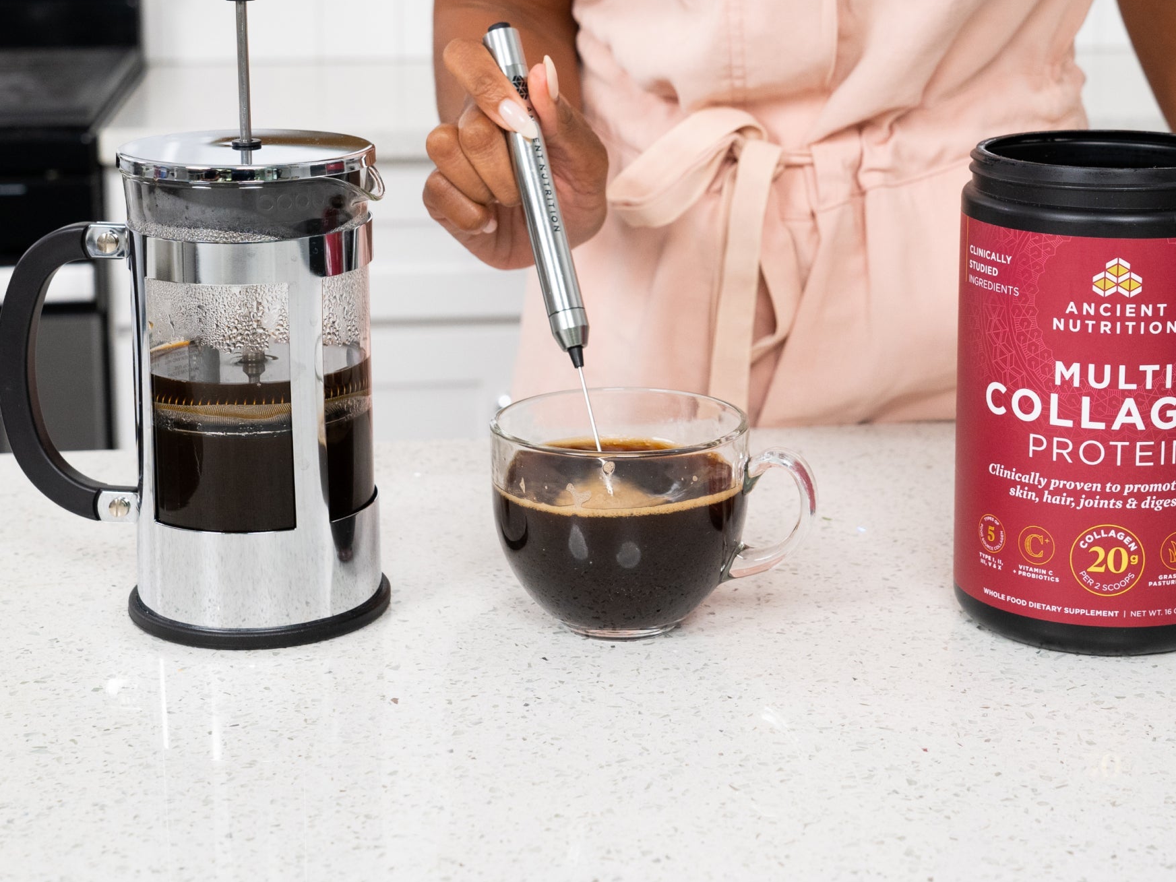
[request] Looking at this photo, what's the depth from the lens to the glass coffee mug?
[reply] Roughly 83.5 centimeters.
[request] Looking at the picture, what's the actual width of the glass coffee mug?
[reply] Close to 11.5 centimeters.
